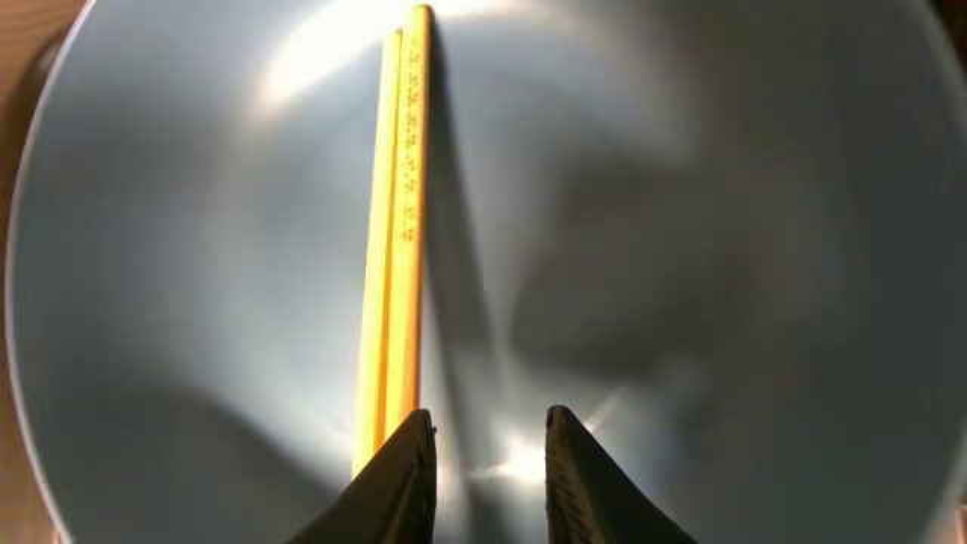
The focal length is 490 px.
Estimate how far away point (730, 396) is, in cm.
11.4
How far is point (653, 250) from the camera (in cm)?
12.9
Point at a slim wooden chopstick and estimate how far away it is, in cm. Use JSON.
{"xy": [387, 387], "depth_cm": 11.0}
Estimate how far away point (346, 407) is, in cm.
14.9
